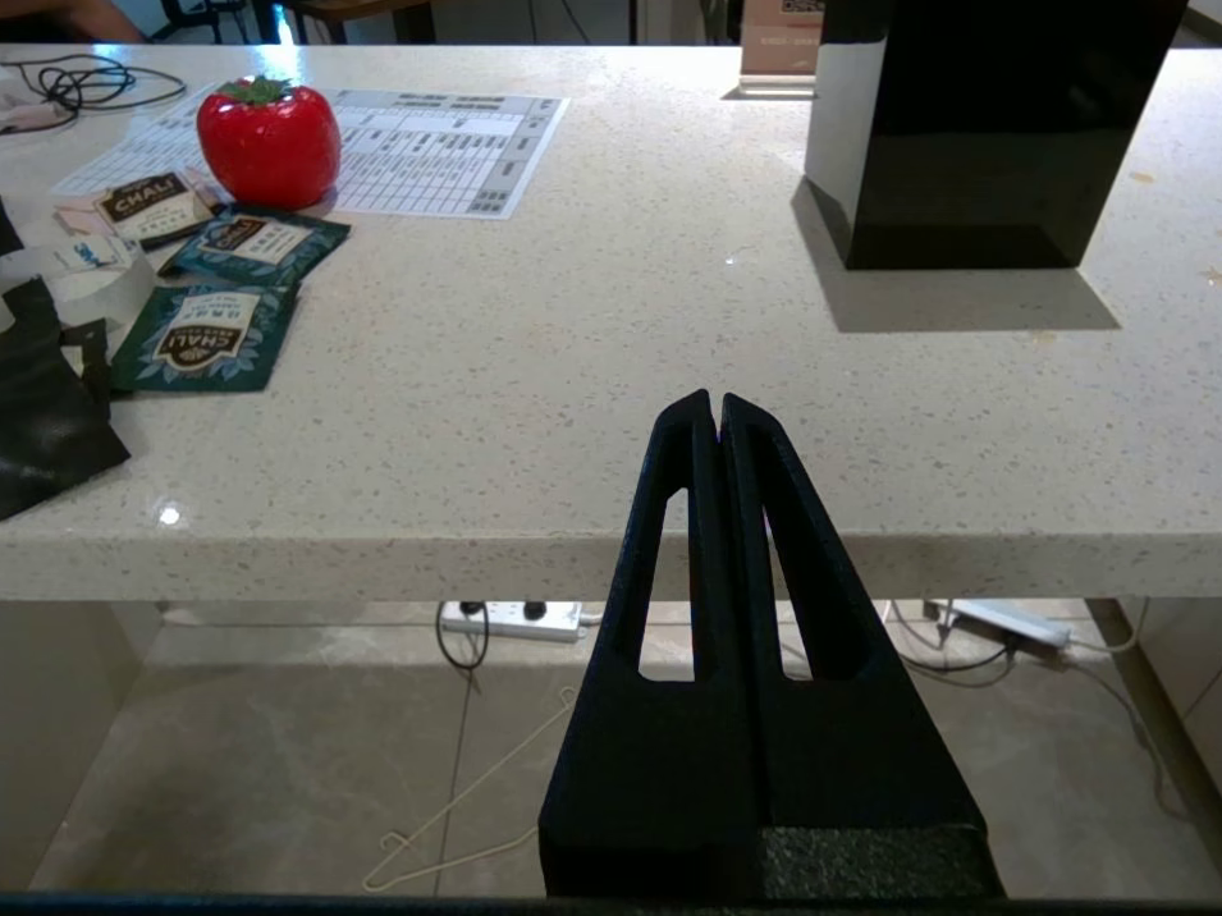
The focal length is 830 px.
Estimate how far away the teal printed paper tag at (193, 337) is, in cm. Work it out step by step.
Real span ≈ 7.4 cm
Edge pixels: (127, 337), (283, 339)
Span in the image = √((283 − 127)² + (339 − 337)²) = 156 px
Depth = focal length × real span / span in the image = 830 × 7.4 / 156 = 39.4 cm
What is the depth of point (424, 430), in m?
0.358
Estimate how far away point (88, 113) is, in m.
0.645
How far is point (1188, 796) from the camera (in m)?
1.118
